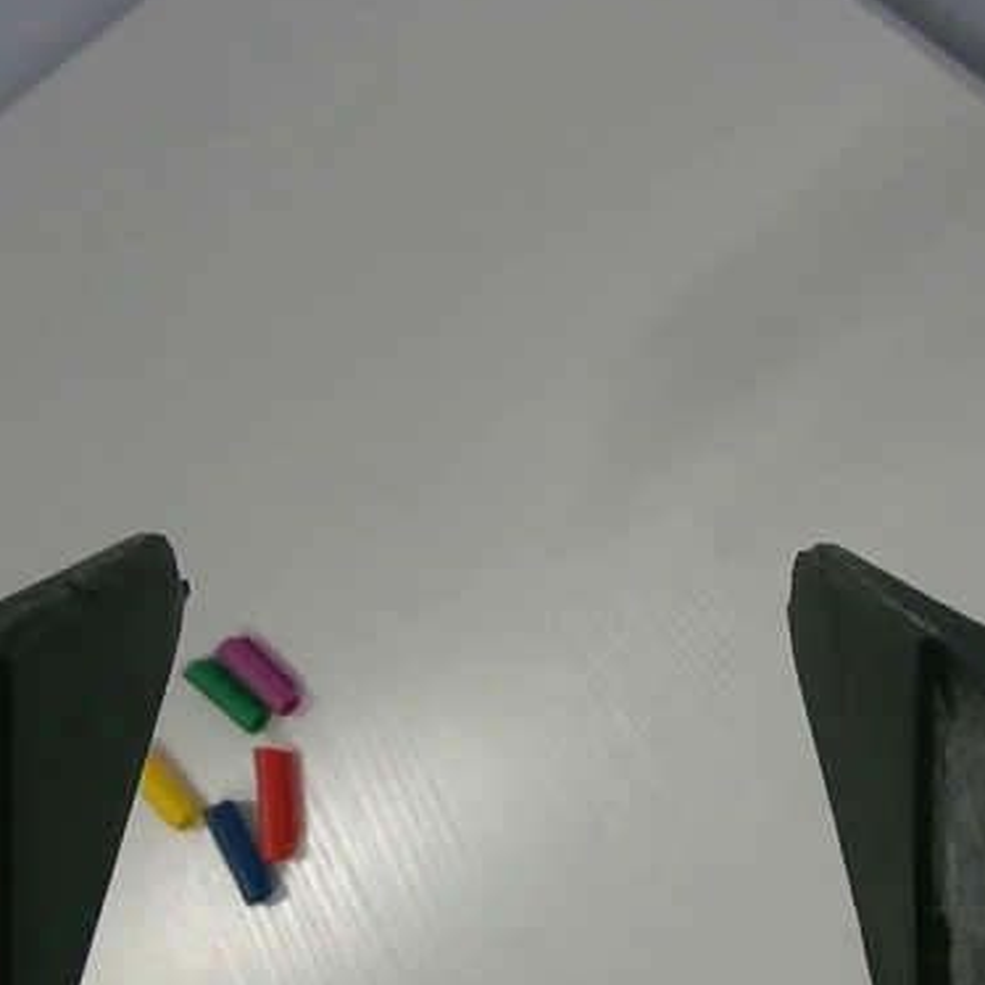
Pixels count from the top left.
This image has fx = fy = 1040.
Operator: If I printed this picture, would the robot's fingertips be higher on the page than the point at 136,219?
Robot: no
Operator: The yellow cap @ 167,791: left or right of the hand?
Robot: left
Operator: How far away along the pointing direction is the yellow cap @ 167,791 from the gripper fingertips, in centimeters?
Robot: 6.6
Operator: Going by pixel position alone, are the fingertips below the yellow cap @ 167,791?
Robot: no
